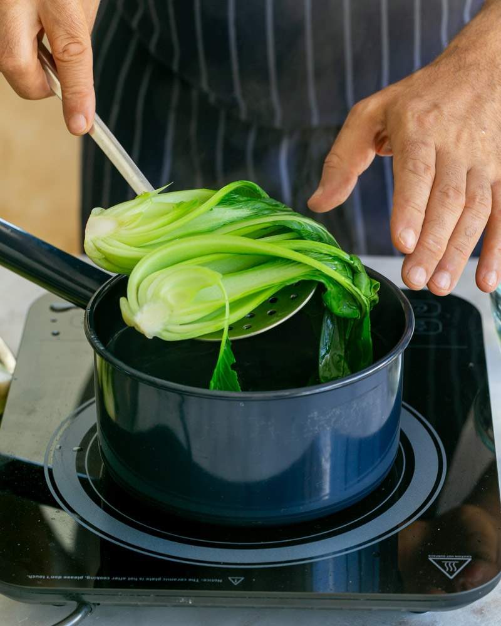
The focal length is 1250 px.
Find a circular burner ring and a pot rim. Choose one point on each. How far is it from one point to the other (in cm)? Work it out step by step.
Circular burner ring: pixel (239, 551), depth: about 64.2 cm
Pot rim: pixel (249, 394), depth: about 60.5 cm
Difference across the image: about 8.3 cm
Depth difference = 64.2 - 60.5 = 3.7 cm
Straight-line distance = sqrt(difference across the image^2 + depth difference^2) = sqrt(8.3^2 + 3.7^2) = 9.1 cm
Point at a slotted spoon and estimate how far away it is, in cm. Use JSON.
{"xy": [141, 184], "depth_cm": 72.8}
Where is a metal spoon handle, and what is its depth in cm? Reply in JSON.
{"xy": [99, 133], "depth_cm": 73.7}
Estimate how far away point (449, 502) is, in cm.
67.2
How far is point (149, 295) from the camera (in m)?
0.651
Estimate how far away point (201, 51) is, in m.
1.019
